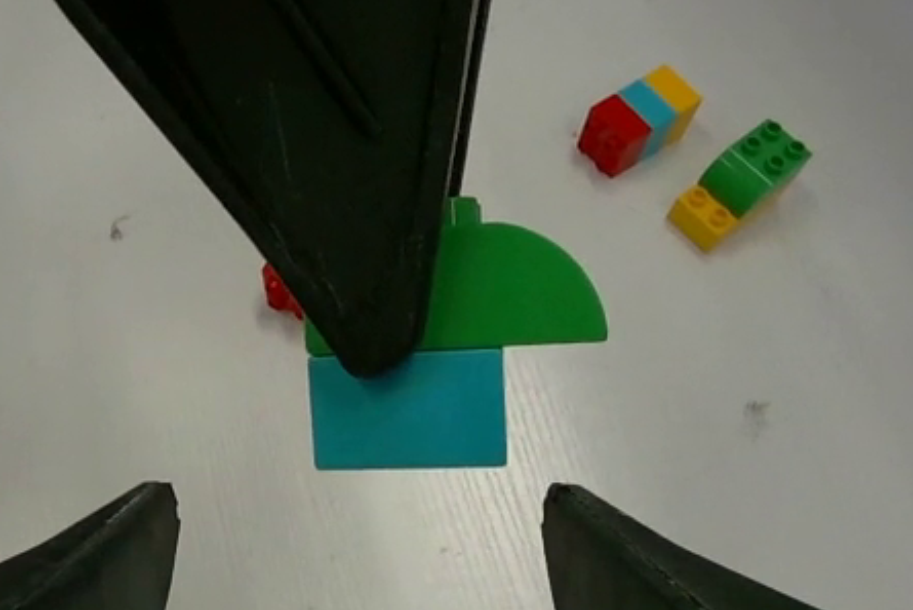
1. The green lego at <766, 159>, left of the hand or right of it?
right
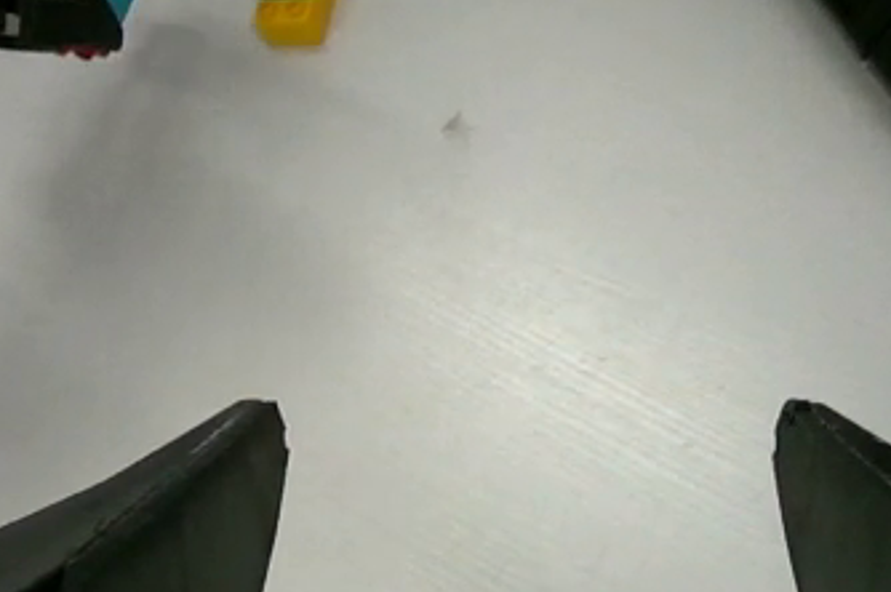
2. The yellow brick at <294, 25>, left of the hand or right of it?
left
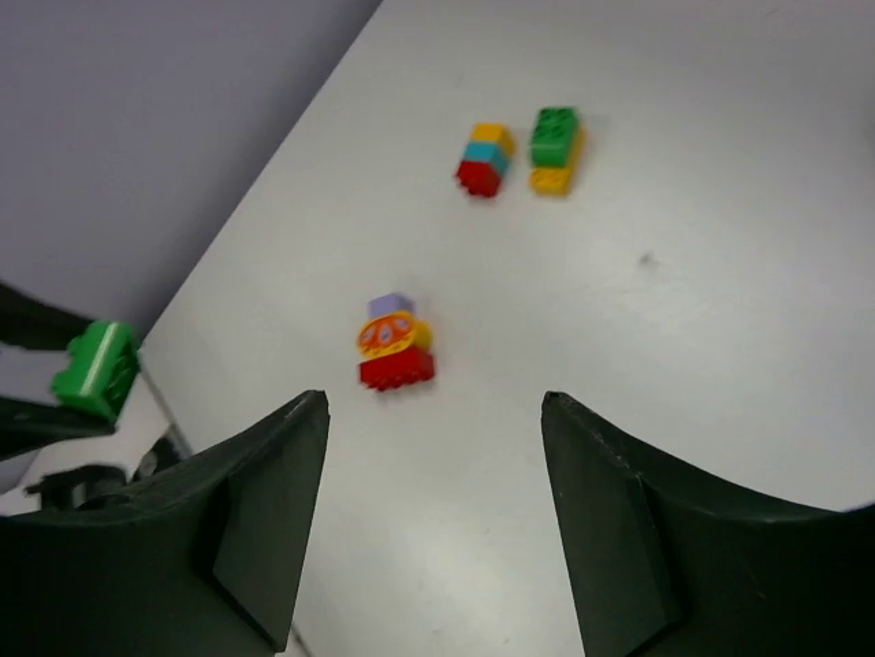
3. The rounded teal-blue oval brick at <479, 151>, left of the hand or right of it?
right
